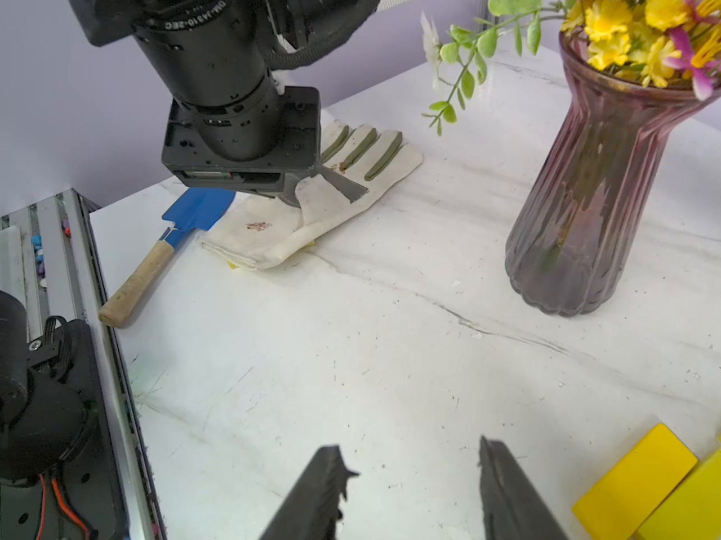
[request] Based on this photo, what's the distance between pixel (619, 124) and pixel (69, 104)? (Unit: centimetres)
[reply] The distance of pixel (619, 124) from pixel (69, 104) is about 57.9 cm.
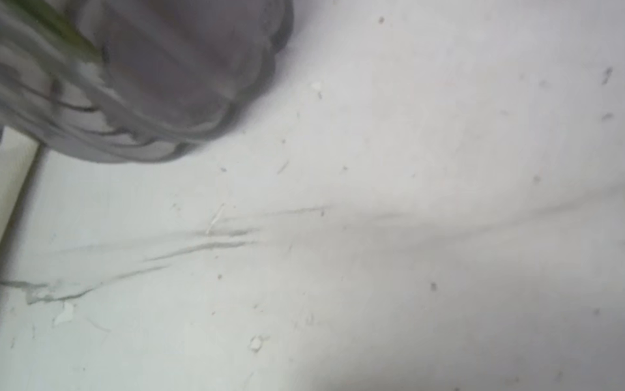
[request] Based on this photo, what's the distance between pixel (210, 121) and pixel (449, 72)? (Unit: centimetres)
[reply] The distance of pixel (210, 121) from pixel (449, 72) is about 6.7 cm.
